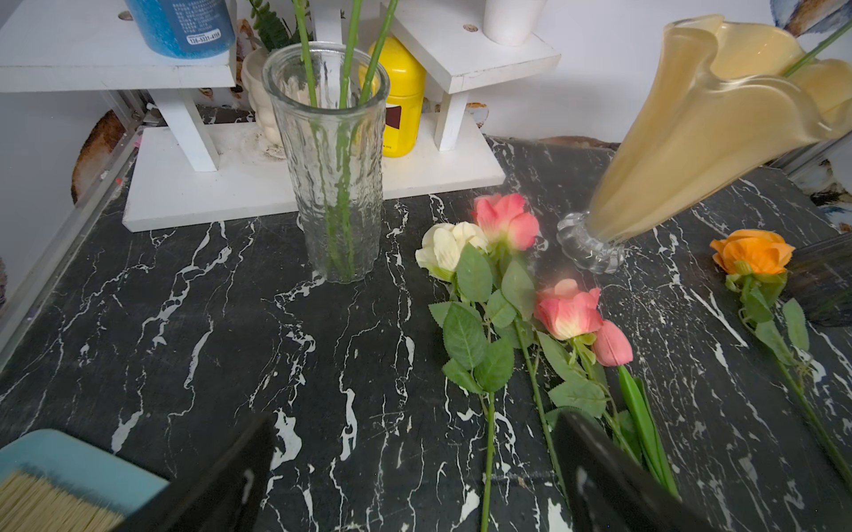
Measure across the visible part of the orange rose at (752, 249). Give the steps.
Physical span ~ 5.2 cm
Endpoints: (752, 229), (752, 272)
Span in the image = 272 - 229 = 43 px
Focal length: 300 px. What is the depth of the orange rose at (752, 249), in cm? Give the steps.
Depth = focal length * physical span / span in the image = 300 * 5.2 / 43 = 36.3 cm
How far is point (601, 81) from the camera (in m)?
0.475
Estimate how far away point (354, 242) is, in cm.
27.7
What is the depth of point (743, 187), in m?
0.531
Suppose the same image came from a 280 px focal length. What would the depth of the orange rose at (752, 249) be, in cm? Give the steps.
Depth = focal length * physical span / span in the image = 280 * 5.2 / 43 = 33.9 cm
